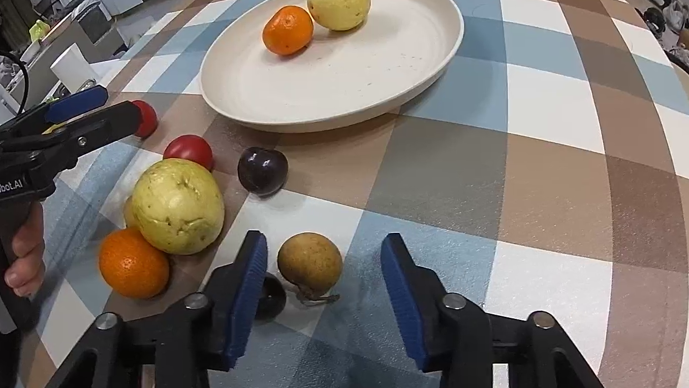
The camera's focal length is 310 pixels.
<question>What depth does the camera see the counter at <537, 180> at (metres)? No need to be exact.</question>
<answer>Roughly 0.14 m.</answer>
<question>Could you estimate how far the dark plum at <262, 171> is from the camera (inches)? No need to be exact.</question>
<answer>Close to 6 in.</answer>
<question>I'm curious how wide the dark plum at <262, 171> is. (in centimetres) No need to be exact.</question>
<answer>It measures about 3 cm.</answer>
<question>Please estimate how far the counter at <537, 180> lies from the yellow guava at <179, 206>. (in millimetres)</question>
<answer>It's about 181 mm.</answer>
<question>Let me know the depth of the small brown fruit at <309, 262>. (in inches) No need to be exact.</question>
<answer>Its depth is about 5 in.</answer>
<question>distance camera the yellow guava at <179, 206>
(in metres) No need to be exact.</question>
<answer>It's about 0.13 m away.</answer>
